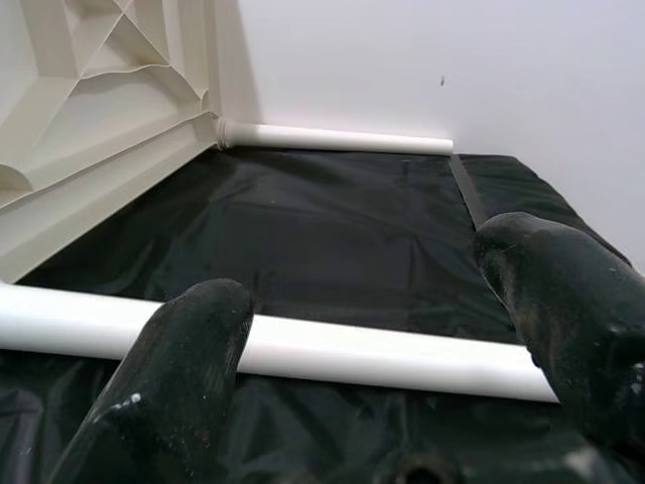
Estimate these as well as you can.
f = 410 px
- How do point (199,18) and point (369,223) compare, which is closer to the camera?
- Point (369,223)
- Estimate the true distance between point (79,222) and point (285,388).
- 23.9 cm
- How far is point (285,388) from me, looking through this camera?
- 20.8 cm
